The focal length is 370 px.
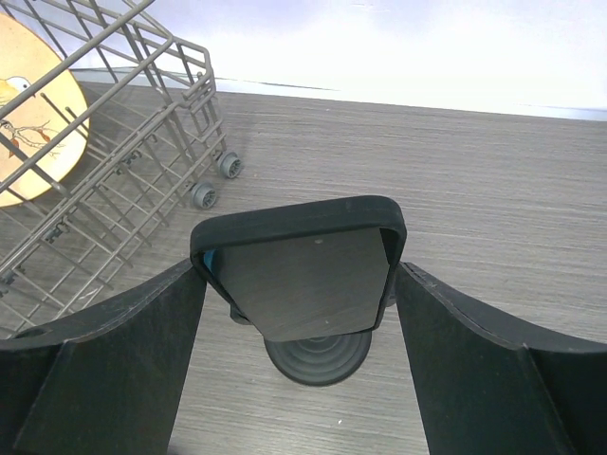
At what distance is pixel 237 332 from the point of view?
39.1 centimetres

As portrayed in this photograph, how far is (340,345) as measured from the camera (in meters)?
0.364

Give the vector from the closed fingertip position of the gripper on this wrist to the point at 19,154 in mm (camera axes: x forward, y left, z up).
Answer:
(97, 189, 66)

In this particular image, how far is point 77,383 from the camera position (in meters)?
0.068

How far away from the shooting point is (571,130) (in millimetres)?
489

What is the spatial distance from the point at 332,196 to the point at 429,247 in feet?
0.425

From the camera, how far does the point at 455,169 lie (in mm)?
470

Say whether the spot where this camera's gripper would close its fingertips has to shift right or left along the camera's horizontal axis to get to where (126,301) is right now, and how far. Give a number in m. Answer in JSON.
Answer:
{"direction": "left", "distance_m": 0.044}

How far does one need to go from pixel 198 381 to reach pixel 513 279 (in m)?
0.350

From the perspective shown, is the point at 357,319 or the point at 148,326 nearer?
the point at 148,326

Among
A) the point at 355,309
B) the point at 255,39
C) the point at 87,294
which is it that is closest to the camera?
the point at 355,309

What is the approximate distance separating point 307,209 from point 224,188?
36.8cm

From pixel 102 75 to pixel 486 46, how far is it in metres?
0.565

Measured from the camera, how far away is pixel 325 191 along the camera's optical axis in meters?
0.464

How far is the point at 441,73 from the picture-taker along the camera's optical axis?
51.8cm

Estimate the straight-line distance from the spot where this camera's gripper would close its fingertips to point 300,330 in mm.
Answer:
93

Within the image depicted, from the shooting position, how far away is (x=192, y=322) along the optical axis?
5.29 inches

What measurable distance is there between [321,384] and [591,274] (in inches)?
12.43

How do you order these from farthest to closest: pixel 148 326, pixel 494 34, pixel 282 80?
pixel 282 80, pixel 494 34, pixel 148 326

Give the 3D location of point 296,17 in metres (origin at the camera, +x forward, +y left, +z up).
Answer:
(0.479, 0.011, 0.272)

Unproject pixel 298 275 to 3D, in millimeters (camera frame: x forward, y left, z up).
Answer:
(148, 3, -19)

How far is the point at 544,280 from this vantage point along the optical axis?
1.315 ft

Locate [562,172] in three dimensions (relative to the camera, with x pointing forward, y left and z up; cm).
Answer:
(46.1, -32.3, 6.9)

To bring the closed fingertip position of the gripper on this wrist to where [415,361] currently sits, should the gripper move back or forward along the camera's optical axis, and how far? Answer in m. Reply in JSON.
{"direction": "back", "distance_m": 0.028}

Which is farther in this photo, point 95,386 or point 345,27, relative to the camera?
point 345,27

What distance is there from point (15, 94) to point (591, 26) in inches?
25.59

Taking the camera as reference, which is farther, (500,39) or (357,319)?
(500,39)
